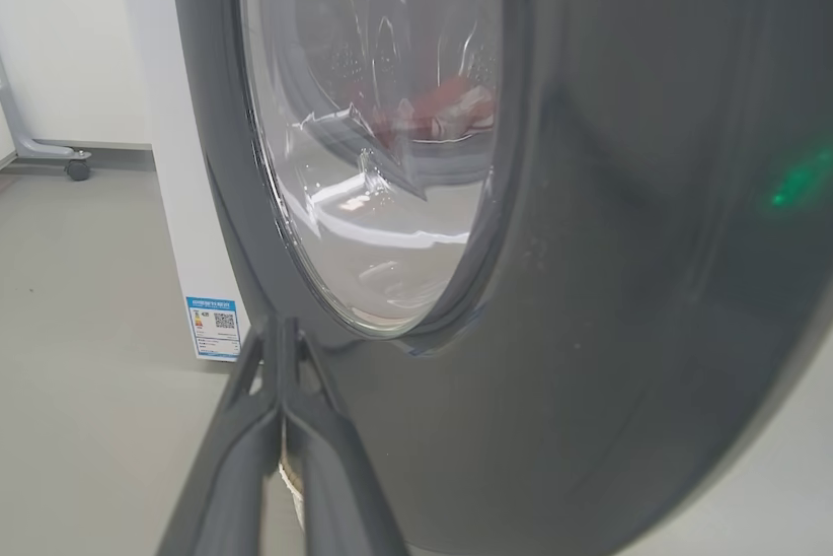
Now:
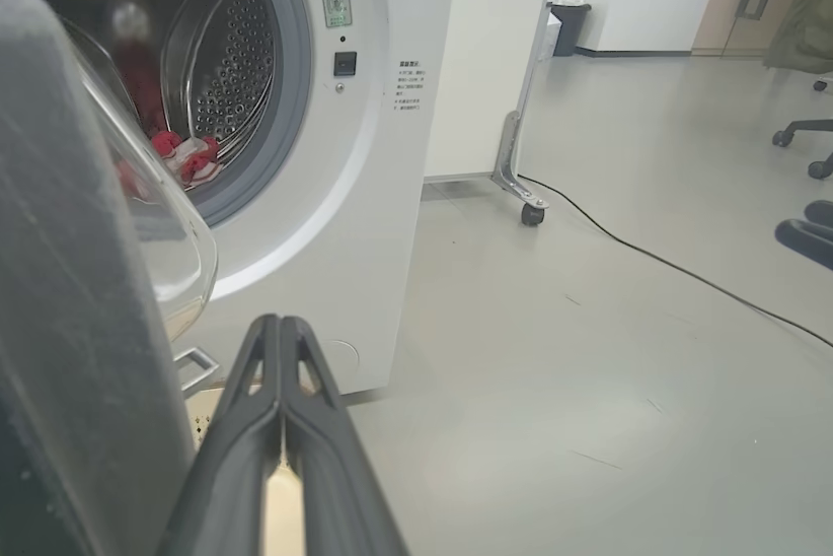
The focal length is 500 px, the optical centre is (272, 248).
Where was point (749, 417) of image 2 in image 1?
out of view
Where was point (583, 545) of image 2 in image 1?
out of view
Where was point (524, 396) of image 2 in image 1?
[815, 452]
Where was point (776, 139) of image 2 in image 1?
out of view
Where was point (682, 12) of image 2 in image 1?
out of view
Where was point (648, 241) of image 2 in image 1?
out of view
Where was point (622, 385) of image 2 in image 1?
out of view
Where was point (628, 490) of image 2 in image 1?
out of view
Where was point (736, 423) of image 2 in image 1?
out of view
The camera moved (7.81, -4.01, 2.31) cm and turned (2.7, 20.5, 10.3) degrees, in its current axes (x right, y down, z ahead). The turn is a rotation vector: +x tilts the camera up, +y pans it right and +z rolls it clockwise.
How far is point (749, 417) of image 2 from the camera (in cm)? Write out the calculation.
Same point in image 1: out of view, so can't triangulate
Estimated depth ≈ 66.1 cm
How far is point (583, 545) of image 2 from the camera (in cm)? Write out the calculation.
Same point in image 1: out of view, so can't triangulate
Estimated depth ≈ 51.2 cm
